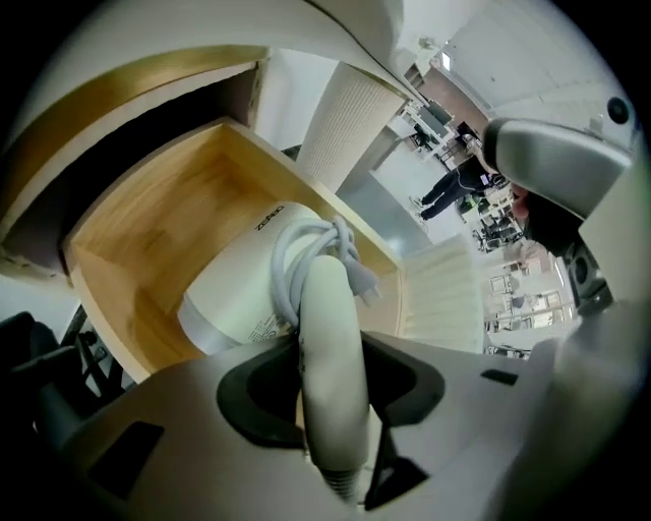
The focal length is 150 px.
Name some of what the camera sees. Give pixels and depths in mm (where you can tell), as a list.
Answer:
- open wooden drawer (132, 230)
- white hair dryer (249, 295): 97 mm

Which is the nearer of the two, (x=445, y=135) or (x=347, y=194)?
(x=347, y=194)

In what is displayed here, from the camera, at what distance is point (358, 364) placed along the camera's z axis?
79 mm

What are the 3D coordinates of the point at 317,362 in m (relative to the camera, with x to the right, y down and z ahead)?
(-0.004, 0.059, 0.077)

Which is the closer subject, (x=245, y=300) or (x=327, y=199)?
(x=245, y=300)

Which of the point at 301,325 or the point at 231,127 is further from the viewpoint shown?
the point at 231,127

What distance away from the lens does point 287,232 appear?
0.11 meters

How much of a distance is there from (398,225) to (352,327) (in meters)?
1.44

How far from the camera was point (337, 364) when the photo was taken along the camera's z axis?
7.6 centimetres

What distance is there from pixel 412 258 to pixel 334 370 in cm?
13.9

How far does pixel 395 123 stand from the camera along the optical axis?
1.07 m

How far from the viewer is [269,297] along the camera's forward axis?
0.332 ft

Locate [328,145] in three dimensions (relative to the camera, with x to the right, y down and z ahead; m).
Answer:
(0.015, -0.461, 0.541)

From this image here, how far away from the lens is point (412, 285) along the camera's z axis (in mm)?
153

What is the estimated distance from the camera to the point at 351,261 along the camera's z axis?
125 millimetres

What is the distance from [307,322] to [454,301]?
0.410 ft

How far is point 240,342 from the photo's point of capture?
90mm

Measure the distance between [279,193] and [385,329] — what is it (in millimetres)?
192
